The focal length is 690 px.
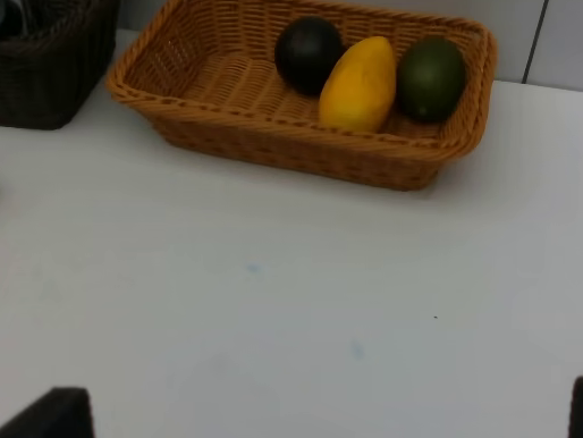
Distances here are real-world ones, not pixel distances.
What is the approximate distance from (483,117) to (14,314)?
372 millimetres

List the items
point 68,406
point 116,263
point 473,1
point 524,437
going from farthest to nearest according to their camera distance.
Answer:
point 473,1 > point 116,263 > point 524,437 > point 68,406

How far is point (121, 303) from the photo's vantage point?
19.35 inches

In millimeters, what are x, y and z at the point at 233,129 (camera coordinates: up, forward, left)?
(70, 550, 46)

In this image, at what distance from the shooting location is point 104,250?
0.527m

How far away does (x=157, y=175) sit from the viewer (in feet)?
1.927

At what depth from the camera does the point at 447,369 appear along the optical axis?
452 millimetres

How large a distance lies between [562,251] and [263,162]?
0.250 meters

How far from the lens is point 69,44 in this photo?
0.574m

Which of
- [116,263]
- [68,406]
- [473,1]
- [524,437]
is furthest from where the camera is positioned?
[473,1]

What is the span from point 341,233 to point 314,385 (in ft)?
0.454

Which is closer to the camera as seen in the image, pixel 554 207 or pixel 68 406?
pixel 68 406

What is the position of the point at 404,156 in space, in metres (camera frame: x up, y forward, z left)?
(0.046, 0.509, -0.083)

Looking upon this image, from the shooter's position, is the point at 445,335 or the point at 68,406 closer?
the point at 68,406

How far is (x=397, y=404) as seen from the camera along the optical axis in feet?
1.420

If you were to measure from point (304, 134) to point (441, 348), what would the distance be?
186 mm

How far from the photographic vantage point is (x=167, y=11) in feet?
2.084

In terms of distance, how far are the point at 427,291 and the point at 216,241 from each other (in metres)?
0.164

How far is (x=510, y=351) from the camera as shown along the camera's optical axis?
1.514 feet

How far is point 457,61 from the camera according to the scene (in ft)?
1.933

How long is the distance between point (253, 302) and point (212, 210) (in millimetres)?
101

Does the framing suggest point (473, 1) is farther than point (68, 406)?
Yes

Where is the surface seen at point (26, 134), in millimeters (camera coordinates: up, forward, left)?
(74, 625, 233)
